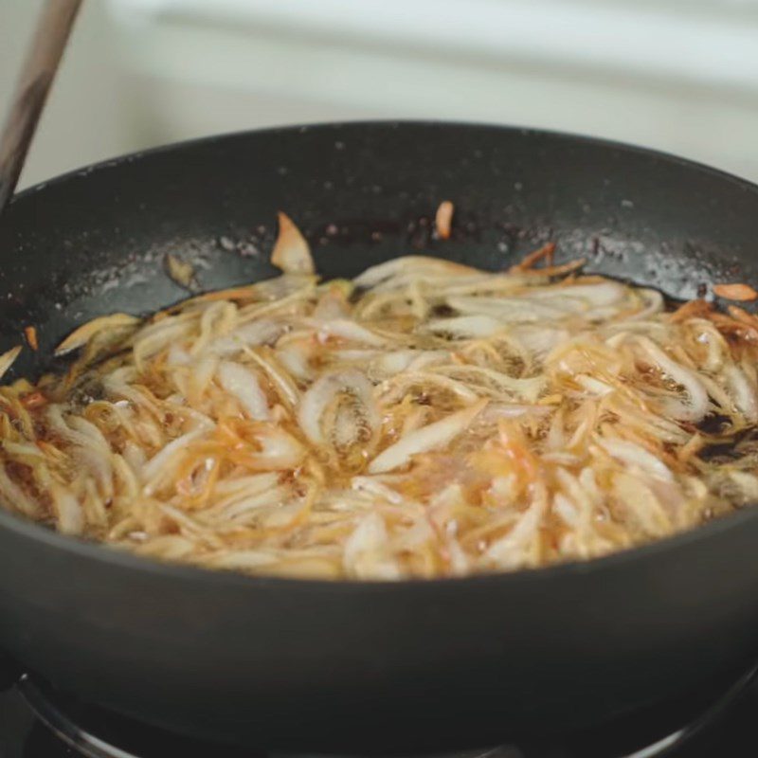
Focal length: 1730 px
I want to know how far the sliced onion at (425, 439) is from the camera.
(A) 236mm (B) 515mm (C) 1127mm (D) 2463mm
B
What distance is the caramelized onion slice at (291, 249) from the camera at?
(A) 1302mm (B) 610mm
B
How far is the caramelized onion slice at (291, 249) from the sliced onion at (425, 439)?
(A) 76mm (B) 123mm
B
